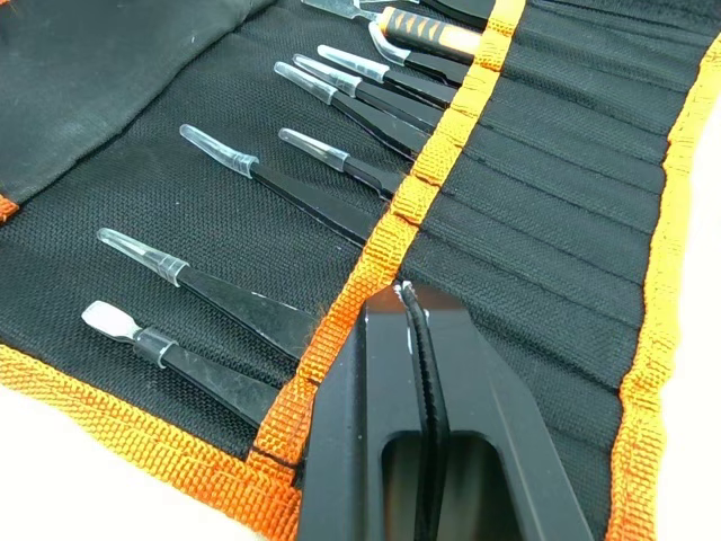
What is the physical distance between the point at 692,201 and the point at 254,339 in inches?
4.99

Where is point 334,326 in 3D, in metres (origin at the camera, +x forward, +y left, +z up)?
(0.103, 0.006, -0.014)

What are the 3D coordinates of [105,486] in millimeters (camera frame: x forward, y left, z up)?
(87, 52, -44)

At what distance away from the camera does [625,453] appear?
0.090 m

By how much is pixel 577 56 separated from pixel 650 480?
0.425 ft

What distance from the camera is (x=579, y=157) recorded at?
0.432ft

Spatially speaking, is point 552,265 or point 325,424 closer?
point 325,424

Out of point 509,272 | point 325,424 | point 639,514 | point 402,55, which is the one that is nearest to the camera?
point 325,424

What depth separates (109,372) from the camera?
3.79 inches

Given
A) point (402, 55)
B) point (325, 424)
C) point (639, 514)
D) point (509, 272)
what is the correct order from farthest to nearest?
point (402, 55), point (509, 272), point (639, 514), point (325, 424)

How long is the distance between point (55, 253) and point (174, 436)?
2.24 inches

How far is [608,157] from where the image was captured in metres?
0.132

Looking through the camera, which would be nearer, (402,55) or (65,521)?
(65,521)

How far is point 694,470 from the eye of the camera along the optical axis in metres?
0.090

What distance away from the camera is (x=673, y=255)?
11.6 cm

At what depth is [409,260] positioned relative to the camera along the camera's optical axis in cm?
11.2

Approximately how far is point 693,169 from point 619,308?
0.194ft

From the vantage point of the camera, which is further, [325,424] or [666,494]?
[666,494]

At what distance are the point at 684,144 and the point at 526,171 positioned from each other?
54mm

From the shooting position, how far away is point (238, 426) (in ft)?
0.297

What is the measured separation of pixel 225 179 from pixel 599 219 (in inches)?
4.10

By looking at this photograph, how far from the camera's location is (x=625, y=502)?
0.085m

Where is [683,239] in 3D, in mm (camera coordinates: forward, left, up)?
(118, -87, 8)
